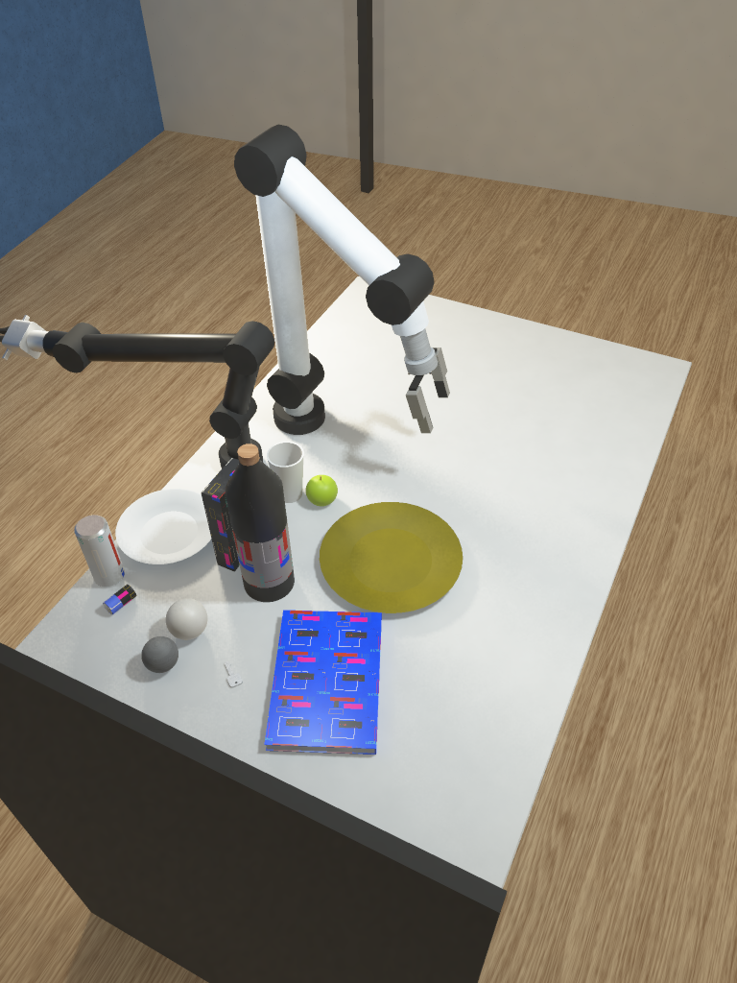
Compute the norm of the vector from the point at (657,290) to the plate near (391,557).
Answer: Approx. 2.71 m
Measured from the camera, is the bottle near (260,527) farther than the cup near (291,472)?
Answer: No
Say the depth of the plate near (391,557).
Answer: Approx. 1.45 m
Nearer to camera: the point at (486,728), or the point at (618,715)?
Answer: The point at (486,728)
